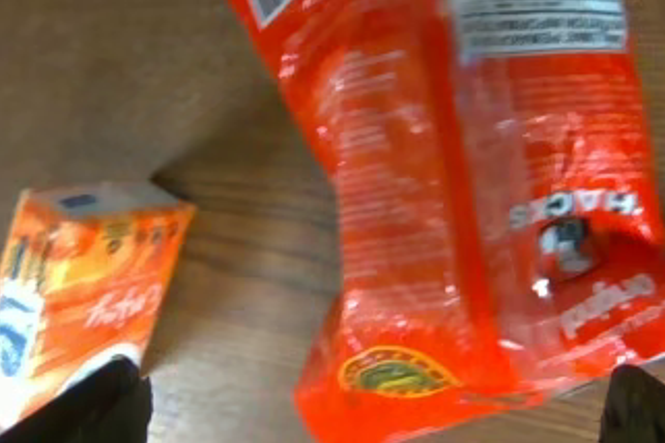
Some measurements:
Which of the red snack packet at <434, 17> or the orange packet at <90, 257> would come nearer the other if slid leftward in the camera's view?
Answer:
the red snack packet
If you tore the picture into two strips with a vertical tear separating the red snack packet at <434, 17> from the orange packet at <90, 257>, which strip would the red snack packet at <434, 17> be on, the right or left strip?
Answer:
right
